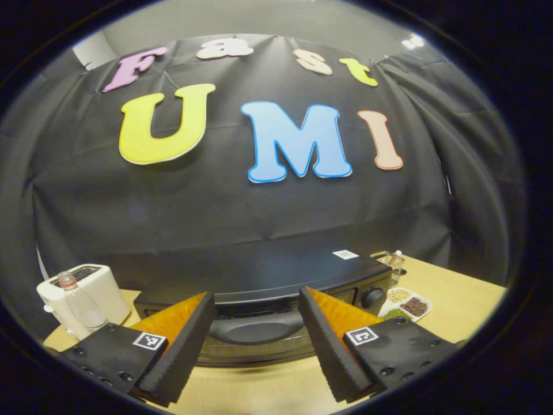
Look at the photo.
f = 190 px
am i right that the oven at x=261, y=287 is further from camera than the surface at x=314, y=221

no

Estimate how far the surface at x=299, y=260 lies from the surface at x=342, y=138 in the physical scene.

approximately 54.0 centimetres

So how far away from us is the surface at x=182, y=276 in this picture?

approximately 23.5 centimetres

